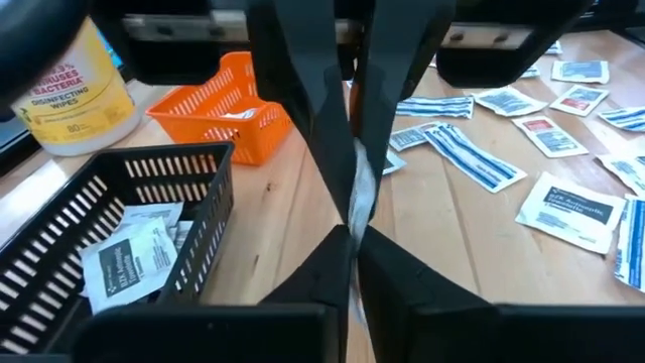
What move, in centimeters along the camera axes (x right, y down, z forward), would bring the gripper's fingertips exactly to the small white packet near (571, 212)?
Answer:
(15.9, 0.0, 11.1)
